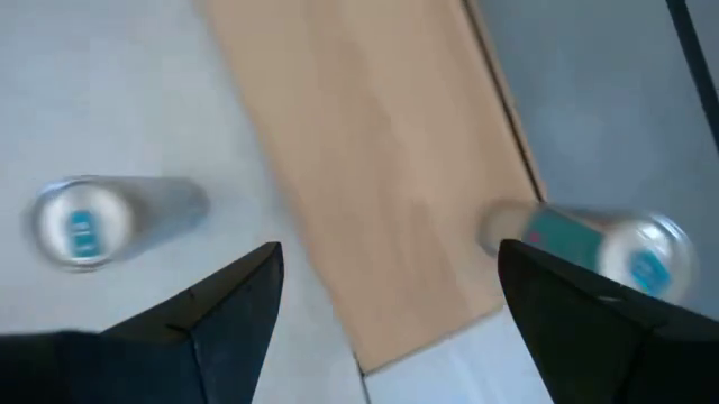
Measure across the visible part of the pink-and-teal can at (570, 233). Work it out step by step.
Actual size ≈ 14.2 cm
Edges: (484, 211), (693, 266)
Size in pixels = √((693 − 484)² + (266 − 211)²) = 216 px
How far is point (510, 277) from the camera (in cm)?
10.0
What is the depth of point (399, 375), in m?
0.35
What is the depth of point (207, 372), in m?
0.06
